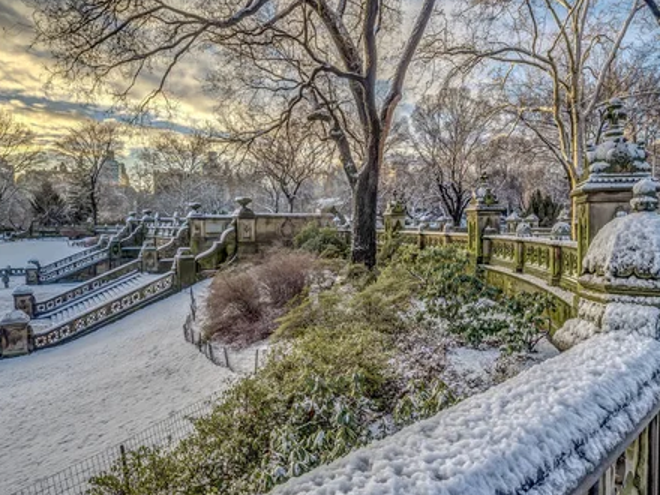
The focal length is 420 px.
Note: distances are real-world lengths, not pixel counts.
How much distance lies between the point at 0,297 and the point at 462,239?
24.2 m

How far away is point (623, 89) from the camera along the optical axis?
1958cm

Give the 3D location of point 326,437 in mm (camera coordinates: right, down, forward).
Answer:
(-23, 1861, 4211)

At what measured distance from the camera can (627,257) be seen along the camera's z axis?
88.4 inches

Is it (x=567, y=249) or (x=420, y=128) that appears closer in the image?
(x=567, y=249)

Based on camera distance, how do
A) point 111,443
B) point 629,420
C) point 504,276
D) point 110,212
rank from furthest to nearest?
point 110,212 → point 504,276 → point 111,443 → point 629,420

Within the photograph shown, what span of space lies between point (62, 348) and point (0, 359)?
1624mm

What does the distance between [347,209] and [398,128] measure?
59.9 ft

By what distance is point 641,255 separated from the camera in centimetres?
219

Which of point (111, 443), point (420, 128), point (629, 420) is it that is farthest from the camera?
point (420, 128)

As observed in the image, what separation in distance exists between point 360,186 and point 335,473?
11139 millimetres

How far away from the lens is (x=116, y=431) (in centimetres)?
815

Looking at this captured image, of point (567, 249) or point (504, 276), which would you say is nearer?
point (567, 249)

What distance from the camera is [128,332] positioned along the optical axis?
1535cm

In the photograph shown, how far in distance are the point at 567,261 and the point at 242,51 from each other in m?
10.5

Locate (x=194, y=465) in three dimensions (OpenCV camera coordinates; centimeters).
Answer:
(-137, 222, 445)

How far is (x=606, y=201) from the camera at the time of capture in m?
5.67

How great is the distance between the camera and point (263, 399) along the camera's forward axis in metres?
5.07

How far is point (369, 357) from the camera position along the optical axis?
5.55 m

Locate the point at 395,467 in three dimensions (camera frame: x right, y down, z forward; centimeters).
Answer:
(18, 60, 116)

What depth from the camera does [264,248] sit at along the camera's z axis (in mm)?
20997

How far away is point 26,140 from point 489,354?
54.2m
